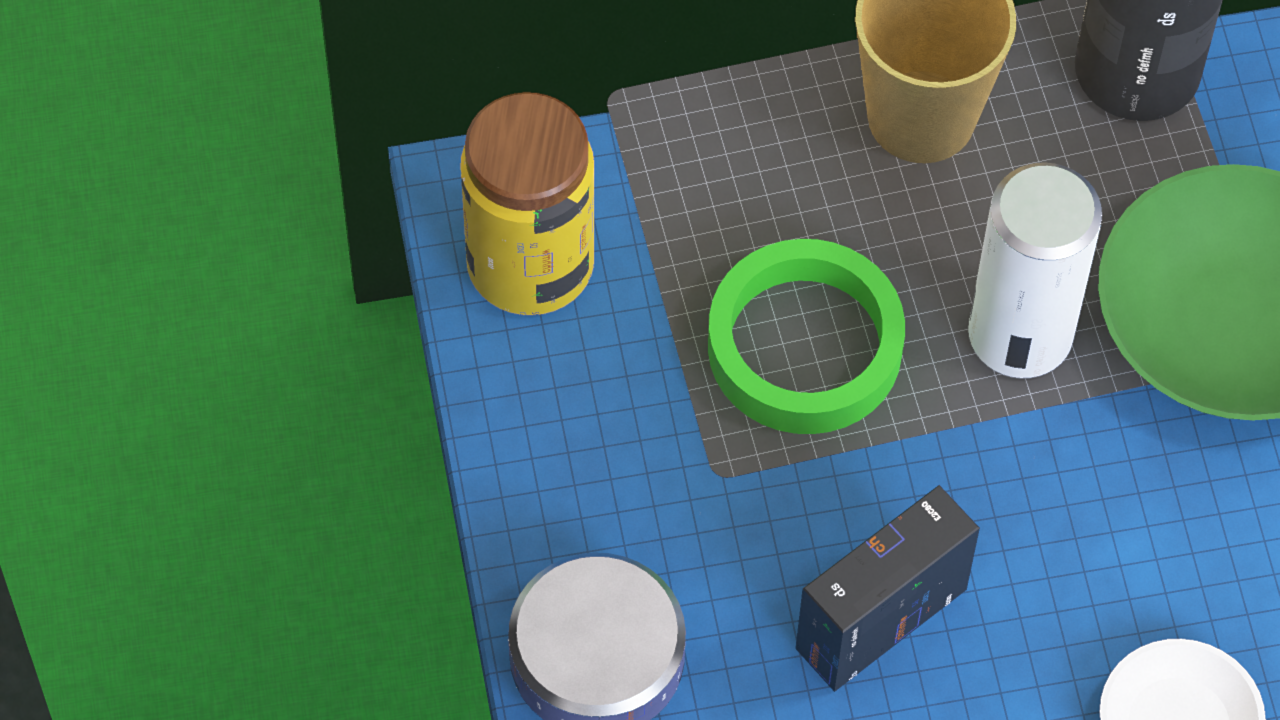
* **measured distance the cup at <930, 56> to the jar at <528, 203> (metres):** 0.27
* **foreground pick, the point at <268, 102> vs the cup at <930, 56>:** cup at <930, 56>
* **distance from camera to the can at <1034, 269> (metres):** 1.86
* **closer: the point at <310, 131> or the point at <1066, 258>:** point at <1066, 258>
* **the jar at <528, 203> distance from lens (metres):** 1.88
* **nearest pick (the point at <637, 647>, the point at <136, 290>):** point at <637, 647>
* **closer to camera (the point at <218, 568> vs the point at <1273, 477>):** point at <1273, 477>
